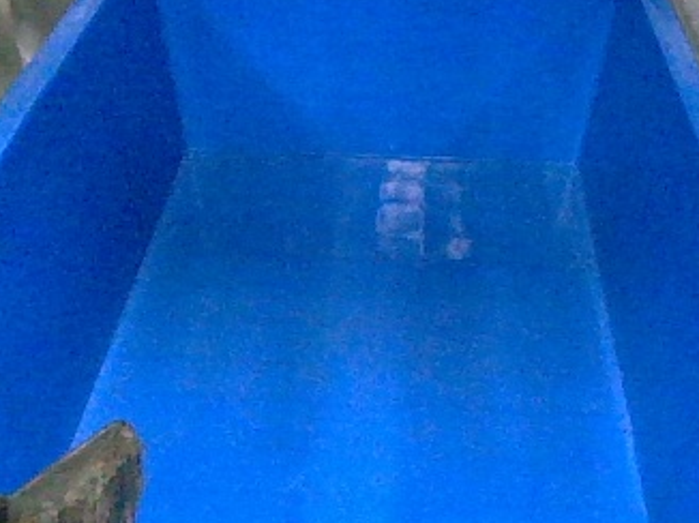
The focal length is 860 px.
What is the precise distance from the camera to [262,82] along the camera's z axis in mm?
670

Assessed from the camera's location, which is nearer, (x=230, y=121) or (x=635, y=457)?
(x=635, y=457)

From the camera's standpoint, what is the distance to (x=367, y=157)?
700 millimetres

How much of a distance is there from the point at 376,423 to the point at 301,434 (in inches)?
1.71

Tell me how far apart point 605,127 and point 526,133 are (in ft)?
0.27

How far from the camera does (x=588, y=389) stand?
20.61 inches

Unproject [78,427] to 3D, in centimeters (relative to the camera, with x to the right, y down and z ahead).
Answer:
(-15.7, 9.7, 50.6)

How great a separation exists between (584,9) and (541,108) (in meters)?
0.08

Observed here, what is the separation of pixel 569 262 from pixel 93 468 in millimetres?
552

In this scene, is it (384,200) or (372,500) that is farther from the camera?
(384,200)

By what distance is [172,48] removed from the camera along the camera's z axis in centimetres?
66.2

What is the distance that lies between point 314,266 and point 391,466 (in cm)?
18.4

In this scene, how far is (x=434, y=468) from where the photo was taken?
475 mm

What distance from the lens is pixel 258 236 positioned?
63.9 cm

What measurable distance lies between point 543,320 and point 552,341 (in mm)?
24

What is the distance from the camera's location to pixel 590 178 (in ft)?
2.08

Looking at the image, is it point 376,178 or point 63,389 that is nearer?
point 63,389

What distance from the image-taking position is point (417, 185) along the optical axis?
689mm

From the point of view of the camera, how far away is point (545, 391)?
516 mm

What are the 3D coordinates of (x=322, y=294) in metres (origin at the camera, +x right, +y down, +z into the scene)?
(-0.017, 0.022, 0.578)

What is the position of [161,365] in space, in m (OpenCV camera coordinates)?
(-0.114, 0.064, 0.533)
